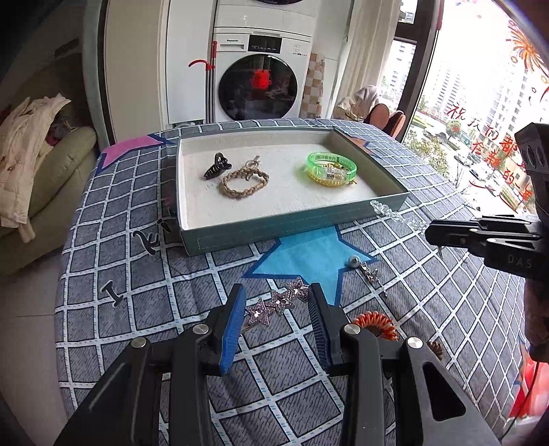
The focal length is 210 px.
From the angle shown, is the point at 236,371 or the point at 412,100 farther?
the point at 412,100

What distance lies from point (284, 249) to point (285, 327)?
0.077m

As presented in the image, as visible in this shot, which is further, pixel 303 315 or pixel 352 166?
pixel 352 166

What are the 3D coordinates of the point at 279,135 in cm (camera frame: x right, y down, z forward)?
(0.5, -17.6, 34.7)

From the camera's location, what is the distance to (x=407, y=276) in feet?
0.658

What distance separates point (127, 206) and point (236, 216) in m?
0.148

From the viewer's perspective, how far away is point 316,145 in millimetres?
379

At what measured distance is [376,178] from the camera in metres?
0.306

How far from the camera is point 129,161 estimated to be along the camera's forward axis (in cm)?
29.1

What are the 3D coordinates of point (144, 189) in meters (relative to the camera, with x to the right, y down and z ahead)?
(-0.180, -0.061, 0.243)

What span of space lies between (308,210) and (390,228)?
13.1 centimetres

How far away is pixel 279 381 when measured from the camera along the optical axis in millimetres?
125

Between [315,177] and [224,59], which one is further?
[224,59]

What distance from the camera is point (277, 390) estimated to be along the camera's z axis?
120mm

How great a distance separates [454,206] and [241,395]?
0.491 metres

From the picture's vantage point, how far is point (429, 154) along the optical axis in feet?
11.251

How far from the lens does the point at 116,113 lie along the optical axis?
63.4cm

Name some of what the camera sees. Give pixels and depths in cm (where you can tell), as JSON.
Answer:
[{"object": "cloth", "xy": [137, 281], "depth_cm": 16.0}, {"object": "star clip", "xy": [278, 302], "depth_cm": 16.6}, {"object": "tray", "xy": [275, 230], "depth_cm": 20.2}, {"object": "braided bracelet", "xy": [244, 181]}, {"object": "orange coil tie", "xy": [376, 326]}, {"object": "green bangle", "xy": [331, 167]}]
